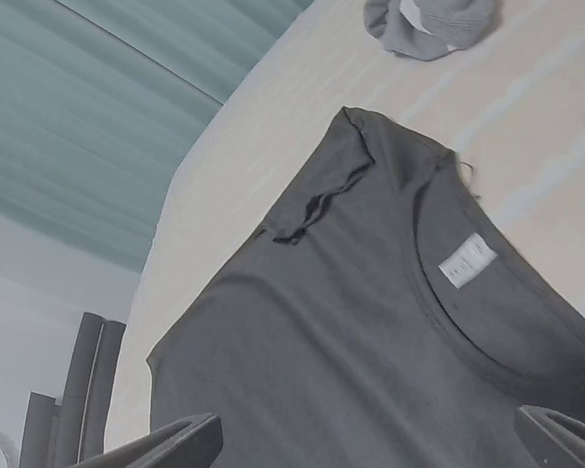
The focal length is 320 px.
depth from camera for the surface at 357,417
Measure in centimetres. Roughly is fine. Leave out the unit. 19
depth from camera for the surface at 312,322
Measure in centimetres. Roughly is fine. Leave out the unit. 26
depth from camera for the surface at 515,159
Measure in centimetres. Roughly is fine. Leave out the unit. 17
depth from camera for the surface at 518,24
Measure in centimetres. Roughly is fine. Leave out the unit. 21
